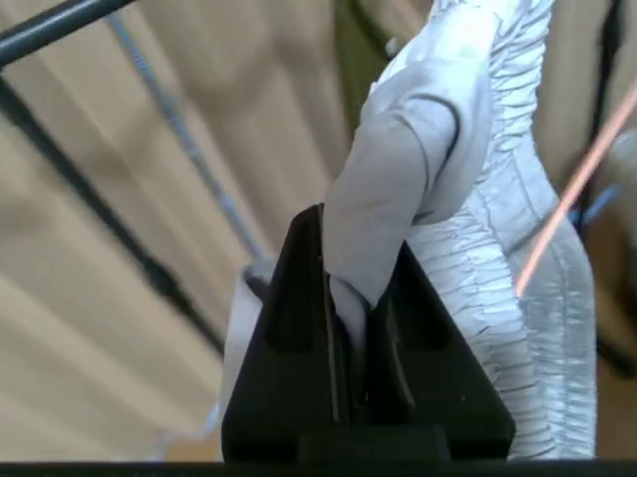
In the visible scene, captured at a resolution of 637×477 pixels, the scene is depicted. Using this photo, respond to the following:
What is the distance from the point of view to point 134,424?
1098mm

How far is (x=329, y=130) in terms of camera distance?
77.4cm

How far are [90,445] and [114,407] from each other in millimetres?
166

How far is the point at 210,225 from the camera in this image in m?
0.789

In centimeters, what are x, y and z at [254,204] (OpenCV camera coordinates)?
(-12.0, -6.2, 79.5)

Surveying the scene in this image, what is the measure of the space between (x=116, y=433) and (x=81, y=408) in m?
0.143

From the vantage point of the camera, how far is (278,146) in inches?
29.23

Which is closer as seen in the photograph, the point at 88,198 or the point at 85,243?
the point at 88,198

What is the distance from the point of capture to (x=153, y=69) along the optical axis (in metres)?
0.600

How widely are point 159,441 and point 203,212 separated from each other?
2.565 feet

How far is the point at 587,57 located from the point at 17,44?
102.2 cm

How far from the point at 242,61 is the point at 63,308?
0.567m

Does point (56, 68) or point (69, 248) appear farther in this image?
point (69, 248)

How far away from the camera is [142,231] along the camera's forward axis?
0.765 metres

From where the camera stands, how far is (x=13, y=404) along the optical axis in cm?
90.6

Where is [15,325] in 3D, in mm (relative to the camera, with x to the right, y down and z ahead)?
(-567, 163, 780)

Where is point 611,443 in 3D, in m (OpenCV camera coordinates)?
(0.643, 0.451, 0.948)

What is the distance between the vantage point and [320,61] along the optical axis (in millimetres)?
695

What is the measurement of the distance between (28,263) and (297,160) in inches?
19.58

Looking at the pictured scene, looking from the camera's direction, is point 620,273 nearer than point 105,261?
No

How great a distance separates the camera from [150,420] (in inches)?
43.16

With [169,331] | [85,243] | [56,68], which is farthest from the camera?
[169,331]

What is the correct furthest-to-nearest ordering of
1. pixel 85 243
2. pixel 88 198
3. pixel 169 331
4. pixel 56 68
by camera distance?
pixel 169 331 > pixel 85 243 > pixel 56 68 > pixel 88 198
